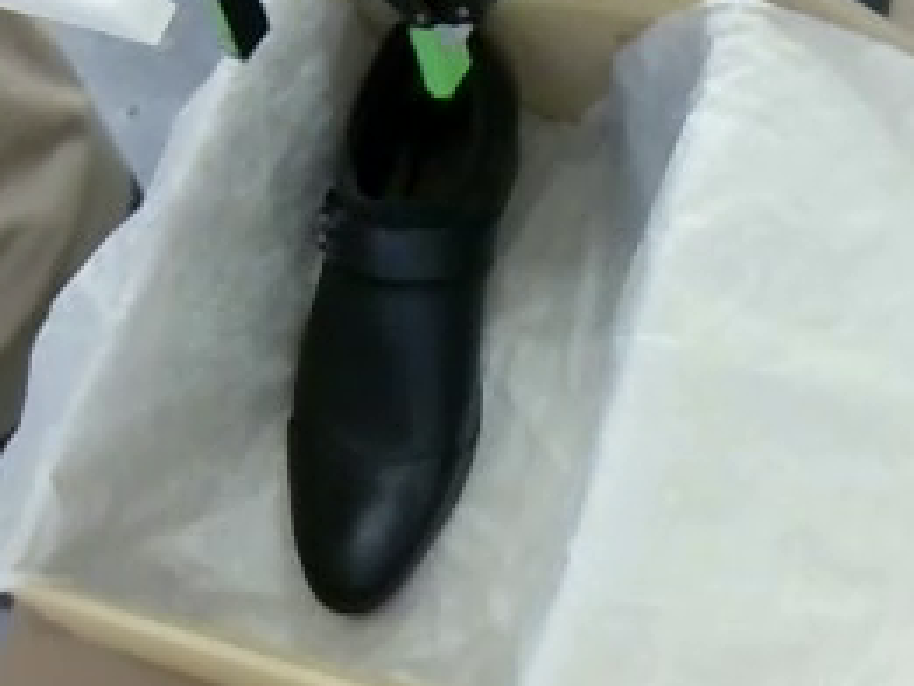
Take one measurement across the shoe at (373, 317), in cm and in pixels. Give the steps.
Actual size ≈ 7.4 cm
Edges: (313, 309), (479, 333)
Apparent size = √((479 - 313)² + (333 - 309)²) = 168 px
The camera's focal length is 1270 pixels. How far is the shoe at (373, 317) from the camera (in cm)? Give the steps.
Depth = focal length × actual size / apparent size = 1270 × 7.4 / 168 = 55.9 cm
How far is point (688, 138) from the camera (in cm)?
48.1
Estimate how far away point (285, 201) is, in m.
0.57
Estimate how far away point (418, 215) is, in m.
0.52
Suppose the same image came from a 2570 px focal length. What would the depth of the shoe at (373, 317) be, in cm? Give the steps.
Depth = focal length × actual size / apparent size = 2570 × 7.4 / 168 = 113.2 cm
